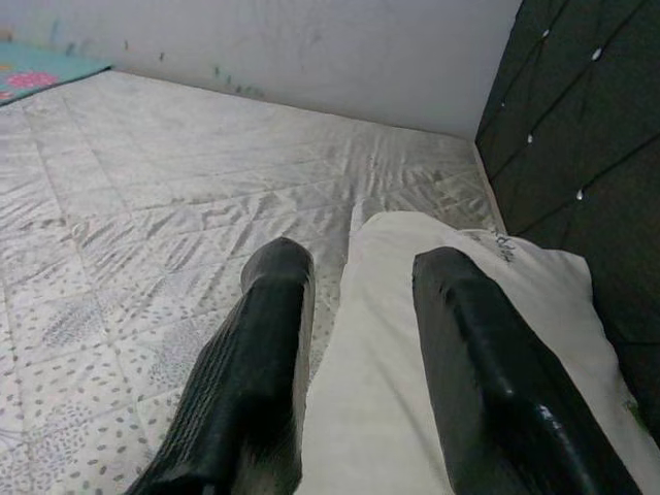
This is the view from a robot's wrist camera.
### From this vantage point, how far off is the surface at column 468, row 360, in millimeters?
The camera is 67 millimeters from the surface at column 468, row 360.

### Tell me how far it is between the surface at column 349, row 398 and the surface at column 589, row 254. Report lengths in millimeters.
It's about 412 millimeters.

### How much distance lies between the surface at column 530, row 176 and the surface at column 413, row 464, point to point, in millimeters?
I'd say 664 millimeters.

